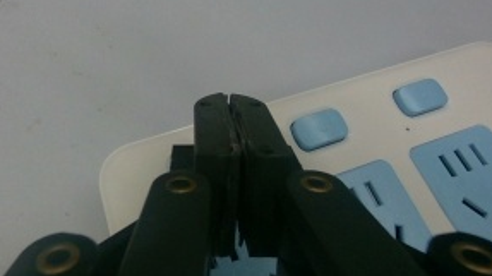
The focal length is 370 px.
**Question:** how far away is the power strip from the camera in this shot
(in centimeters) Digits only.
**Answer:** 12

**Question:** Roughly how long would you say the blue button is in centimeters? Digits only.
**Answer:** 2

